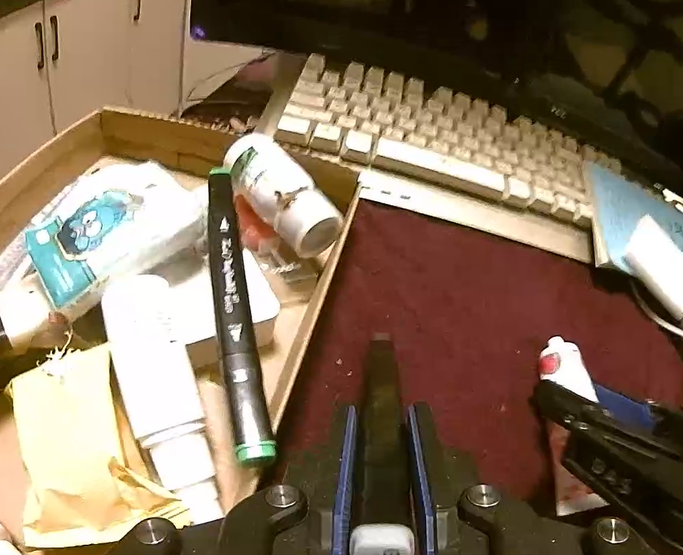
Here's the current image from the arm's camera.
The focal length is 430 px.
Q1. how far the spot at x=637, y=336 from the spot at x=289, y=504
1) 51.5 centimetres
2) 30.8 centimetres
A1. 2

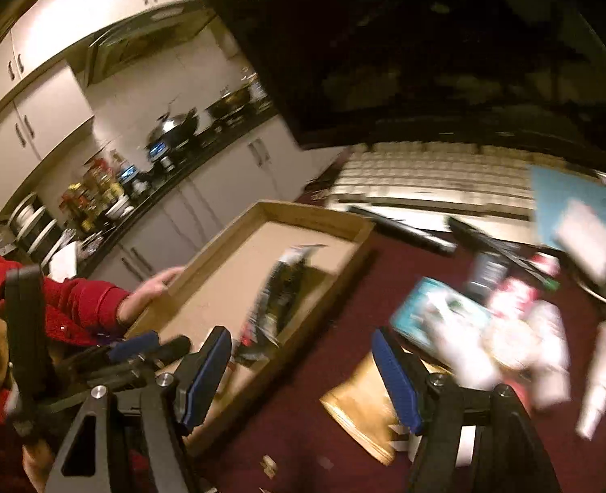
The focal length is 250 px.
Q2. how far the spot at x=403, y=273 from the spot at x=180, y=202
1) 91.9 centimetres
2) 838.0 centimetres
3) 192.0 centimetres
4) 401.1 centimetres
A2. 1

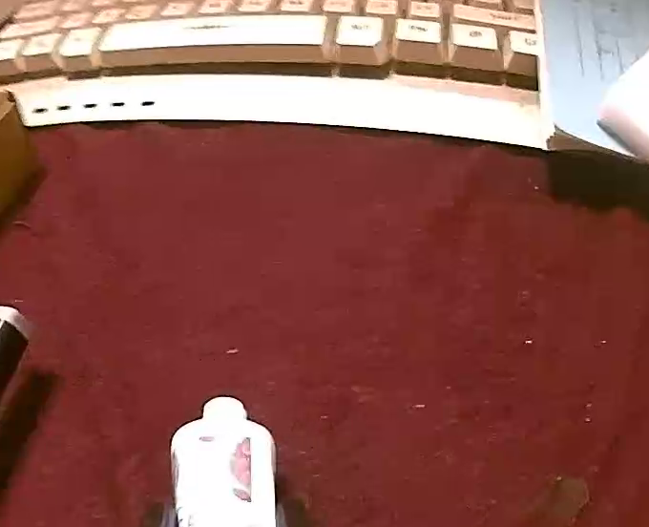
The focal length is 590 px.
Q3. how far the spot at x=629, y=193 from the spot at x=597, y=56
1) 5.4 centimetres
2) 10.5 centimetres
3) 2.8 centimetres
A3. 1

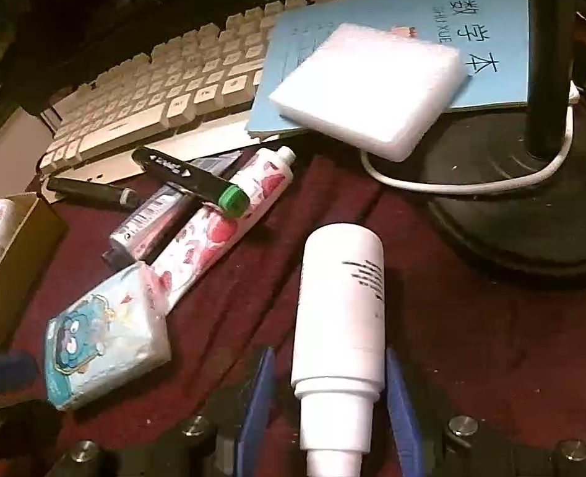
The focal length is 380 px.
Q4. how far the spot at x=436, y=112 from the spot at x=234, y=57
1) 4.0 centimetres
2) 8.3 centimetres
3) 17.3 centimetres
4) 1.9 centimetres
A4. 3

